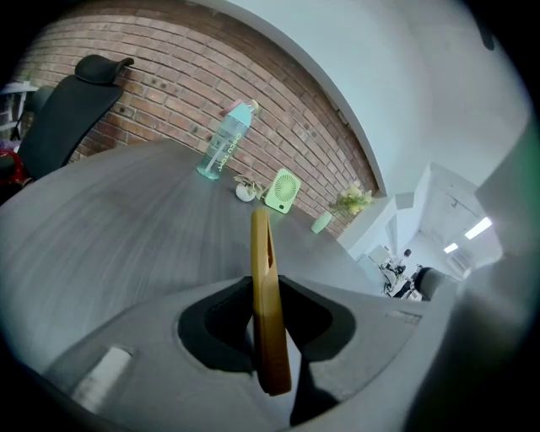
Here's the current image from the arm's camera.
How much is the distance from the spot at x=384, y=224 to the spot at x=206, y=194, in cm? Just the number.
184.9
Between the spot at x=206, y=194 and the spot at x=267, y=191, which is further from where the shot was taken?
spot at x=267, y=191
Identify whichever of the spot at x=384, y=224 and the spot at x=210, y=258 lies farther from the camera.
spot at x=384, y=224
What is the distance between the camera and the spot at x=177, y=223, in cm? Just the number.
16.9
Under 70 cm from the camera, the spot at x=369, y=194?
yes
